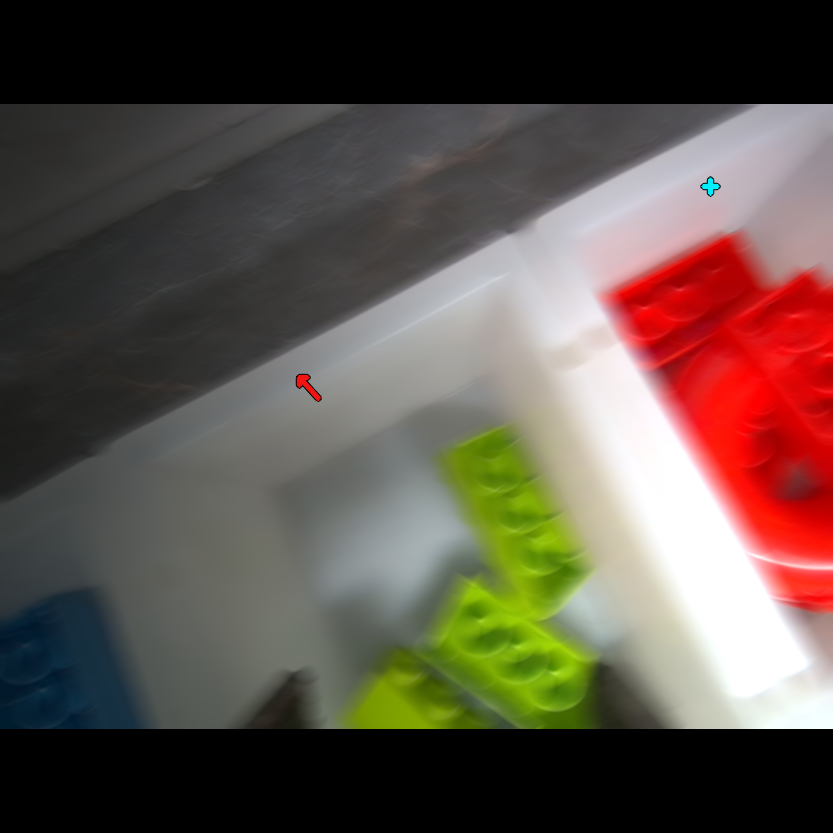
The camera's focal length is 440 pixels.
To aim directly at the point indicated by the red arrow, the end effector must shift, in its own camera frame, up.
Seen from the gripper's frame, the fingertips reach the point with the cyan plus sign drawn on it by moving 7.9 centimeters right, 9.3 centimeters up and 8.8 centimeters forward.
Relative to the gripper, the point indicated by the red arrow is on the left.
